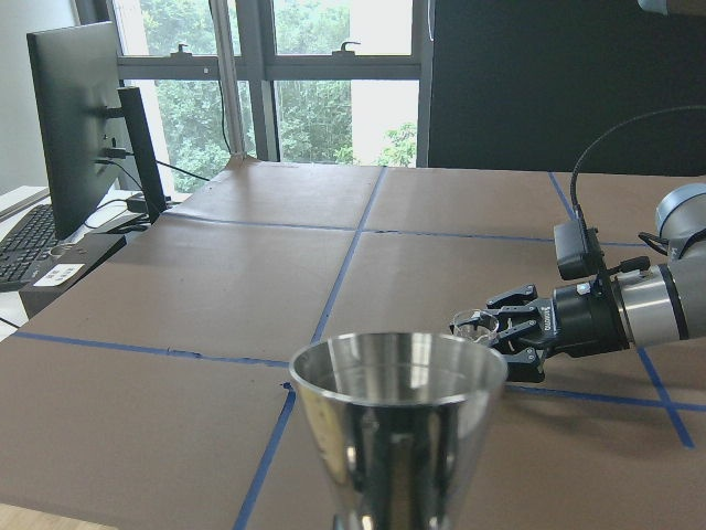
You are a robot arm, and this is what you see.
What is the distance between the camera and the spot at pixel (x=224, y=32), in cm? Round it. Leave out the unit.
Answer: 118
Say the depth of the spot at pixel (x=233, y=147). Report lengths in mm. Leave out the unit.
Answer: 1313
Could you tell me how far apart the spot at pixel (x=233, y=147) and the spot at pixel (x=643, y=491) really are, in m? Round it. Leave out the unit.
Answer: 1.15
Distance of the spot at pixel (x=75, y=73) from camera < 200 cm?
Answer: yes
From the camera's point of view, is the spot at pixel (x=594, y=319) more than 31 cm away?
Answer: yes
